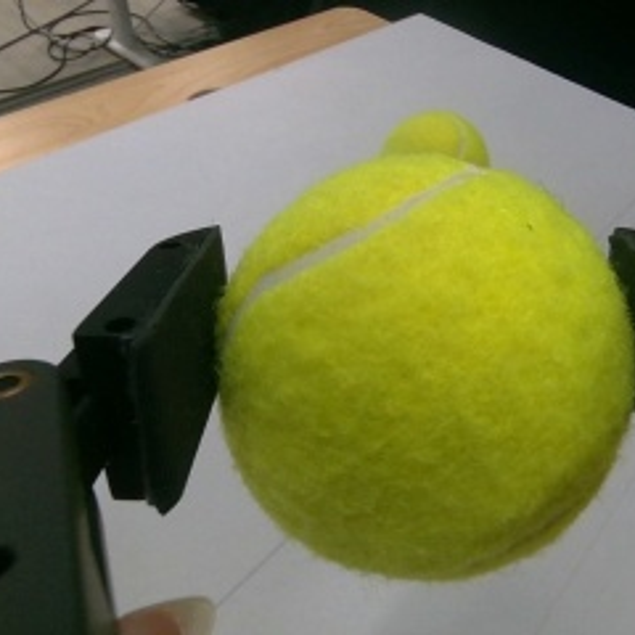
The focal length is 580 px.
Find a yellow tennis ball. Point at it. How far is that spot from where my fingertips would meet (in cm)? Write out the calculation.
Where the fingertips would meet: at (403, 292), depth ~ 10.8 cm
Yellow tennis ball: at (435, 130), depth ~ 32.3 cm
Forward = object depth - fingertip depth = 32.3 - 10.8 = 21.5 cm
Right of the fingertips ~ 2.7 cm
Down from the fingertips ~ -10.0 cm
Total distance = sqrt(forward**2 + right**2 + down**2) = sqrt(21.5**2 + 2.7**2 + (-10.0)**2) = 23.9 cm
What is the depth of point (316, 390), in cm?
7.7
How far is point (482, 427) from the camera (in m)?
0.074
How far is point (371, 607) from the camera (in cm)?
21.2
